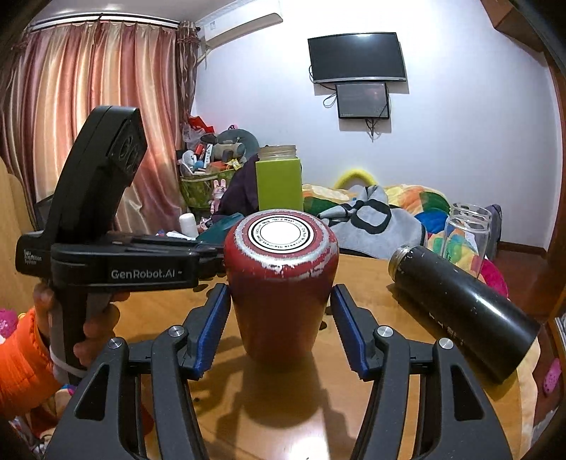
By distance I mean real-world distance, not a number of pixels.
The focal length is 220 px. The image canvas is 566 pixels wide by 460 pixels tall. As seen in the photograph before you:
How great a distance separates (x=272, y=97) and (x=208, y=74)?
892mm

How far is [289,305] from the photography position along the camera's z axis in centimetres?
9.5

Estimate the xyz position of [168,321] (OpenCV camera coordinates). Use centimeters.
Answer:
(-13.1, 10.5, 22.6)

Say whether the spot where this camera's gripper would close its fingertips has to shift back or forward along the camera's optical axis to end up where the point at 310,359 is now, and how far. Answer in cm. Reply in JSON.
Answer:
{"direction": "forward", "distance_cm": 4.4}

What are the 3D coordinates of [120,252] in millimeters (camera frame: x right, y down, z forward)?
(-70, 8, 79)

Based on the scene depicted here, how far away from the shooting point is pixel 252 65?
5.282 feet

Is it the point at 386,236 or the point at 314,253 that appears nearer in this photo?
the point at 314,253

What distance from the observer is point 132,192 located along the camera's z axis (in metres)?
1.492

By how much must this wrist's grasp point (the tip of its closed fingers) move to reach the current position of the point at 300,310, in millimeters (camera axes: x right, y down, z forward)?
(10, -1, -31)

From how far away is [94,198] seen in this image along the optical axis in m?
0.084

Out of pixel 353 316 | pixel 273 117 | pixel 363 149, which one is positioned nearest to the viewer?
pixel 353 316

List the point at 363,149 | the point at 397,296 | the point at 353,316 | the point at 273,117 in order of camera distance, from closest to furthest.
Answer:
the point at 353,316
the point at 397,296
the point at 363,149
the point at 273,117

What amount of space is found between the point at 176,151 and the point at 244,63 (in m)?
1.115

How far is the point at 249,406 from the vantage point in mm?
131

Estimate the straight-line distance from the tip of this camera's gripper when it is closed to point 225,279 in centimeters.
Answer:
20.6

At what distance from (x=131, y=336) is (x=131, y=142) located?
21.7cm

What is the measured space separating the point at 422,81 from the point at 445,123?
1.192 ft

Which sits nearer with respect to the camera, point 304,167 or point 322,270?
point 322,270

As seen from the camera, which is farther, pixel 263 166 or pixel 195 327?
pixel 263 166

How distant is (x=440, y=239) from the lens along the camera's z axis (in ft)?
1.631

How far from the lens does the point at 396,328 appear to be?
191 mm

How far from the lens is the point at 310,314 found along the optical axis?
0.105 meters

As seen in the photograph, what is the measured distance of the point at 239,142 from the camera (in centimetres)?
185.7

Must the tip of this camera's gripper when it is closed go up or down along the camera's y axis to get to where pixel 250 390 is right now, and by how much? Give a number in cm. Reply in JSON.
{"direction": "down", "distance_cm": 9.0}

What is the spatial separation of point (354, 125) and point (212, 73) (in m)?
1.602

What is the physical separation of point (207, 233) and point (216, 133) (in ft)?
6.850

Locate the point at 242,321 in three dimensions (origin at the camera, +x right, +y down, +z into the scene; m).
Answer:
(-0.020, 0.049, 0.117)
